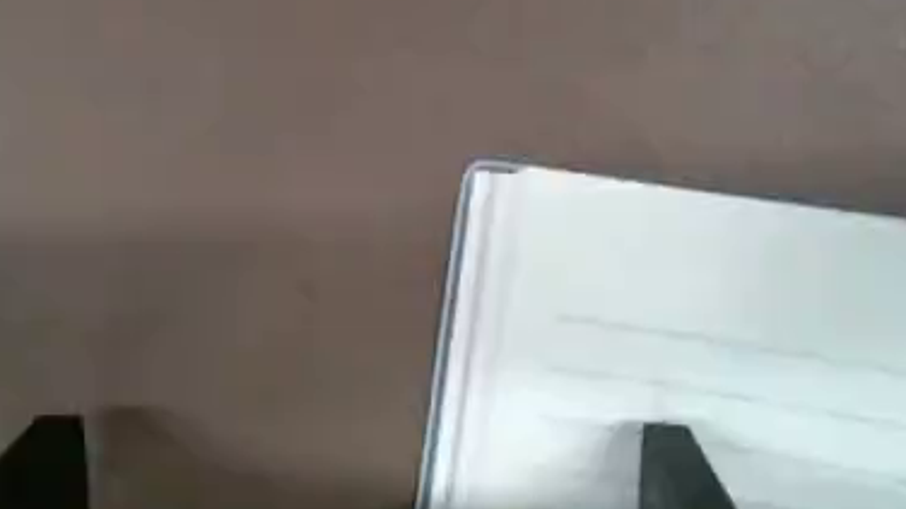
how do i move the hand so it points straight at the lined page near <844, 355>, left/right and up/down
Tell me briefly. I'd say 7.4 cm right and 1.8 cm up.
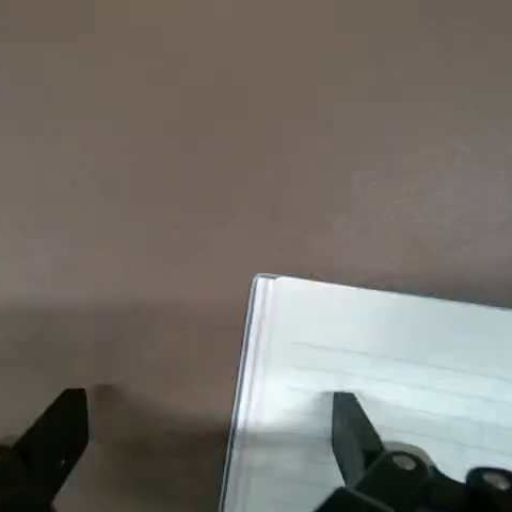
how do i move the hand so it points straight at the page near <424, 341>, left/right and up/down
Tell me briefly. I'd say 7.4 cm right and 2.5 cm up.
